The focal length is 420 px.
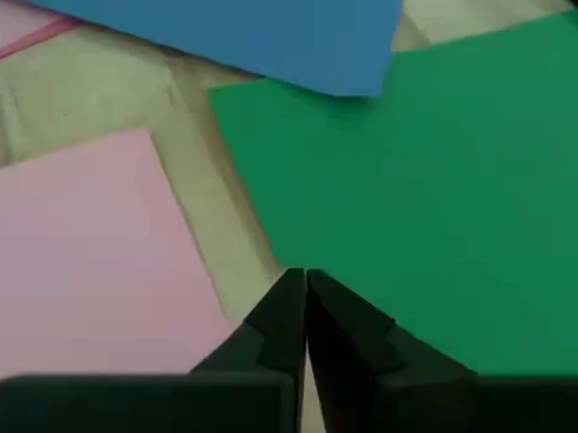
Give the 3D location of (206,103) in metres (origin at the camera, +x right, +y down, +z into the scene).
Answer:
(-0.048, -0.066, 0.242)

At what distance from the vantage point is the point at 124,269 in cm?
19.0

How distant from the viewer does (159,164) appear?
0.715 feet

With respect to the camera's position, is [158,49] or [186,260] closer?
[186,260]

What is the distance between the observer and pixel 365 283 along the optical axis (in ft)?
0.671

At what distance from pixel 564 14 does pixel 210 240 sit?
0.325 meters

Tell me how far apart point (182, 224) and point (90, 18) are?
0.154m

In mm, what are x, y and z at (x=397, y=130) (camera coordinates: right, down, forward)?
(64, -51, 252)

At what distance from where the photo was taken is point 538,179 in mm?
250

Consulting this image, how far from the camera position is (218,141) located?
0.757ft

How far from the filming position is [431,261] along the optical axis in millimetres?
215

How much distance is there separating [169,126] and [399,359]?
0.659ft

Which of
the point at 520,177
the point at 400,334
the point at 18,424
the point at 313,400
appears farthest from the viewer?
the point at 520,177

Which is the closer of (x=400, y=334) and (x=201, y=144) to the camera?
(x=400, y=334)

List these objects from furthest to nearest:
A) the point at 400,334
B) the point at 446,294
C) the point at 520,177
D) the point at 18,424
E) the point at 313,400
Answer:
the point at 520,177 → the point at 446,294 → the point at 313,400 → the point at 400,334 → the point at 18,424

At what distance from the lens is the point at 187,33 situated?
0.263 meters

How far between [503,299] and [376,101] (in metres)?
0.133

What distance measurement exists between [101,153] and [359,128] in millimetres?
144

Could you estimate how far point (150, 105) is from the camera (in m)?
0.235

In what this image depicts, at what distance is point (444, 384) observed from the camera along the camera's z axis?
42 millimetres

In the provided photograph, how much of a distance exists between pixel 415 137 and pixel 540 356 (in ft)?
0.431

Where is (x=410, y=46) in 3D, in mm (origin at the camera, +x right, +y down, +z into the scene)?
(82, -116, 288)

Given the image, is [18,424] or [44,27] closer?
[18,424]
